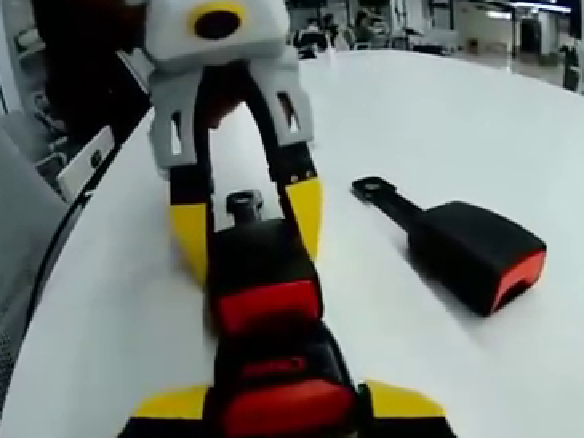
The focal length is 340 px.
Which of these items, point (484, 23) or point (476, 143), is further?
point (484, 23)

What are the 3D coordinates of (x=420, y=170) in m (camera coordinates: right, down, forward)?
(0.117, -0.045, 0.291)

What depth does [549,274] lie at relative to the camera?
0.159m

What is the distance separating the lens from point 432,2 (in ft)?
15.823

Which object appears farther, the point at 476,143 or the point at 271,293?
the point at 476,143

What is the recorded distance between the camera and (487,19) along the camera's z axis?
449.5cm

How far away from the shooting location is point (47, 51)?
2.664 ft

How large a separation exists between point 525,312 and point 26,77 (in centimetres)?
261.8

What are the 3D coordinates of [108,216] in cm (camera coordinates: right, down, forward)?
(-16.8, -0.4, 27.7)

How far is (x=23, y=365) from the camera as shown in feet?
0.441

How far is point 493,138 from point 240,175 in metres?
0.307

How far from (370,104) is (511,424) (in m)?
0.499

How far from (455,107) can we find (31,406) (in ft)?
2.011

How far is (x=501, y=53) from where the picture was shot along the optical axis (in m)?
4.580

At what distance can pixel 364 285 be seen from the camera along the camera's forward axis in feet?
0.572

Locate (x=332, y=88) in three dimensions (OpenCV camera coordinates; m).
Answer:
(0.083, -0.267, 0.650)

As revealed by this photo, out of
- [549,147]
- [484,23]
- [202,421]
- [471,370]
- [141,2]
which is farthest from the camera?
[484,23]

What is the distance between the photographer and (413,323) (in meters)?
0.148

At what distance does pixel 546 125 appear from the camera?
416mm

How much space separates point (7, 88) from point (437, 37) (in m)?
5.900

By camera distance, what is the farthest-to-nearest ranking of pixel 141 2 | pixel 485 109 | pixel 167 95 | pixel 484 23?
1. pixel 484 23
2. pixel 485 109
3. pixel 167 95
4. pixel 141 2

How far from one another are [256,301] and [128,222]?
0.180 metres

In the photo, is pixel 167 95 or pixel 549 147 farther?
pixel 549 147
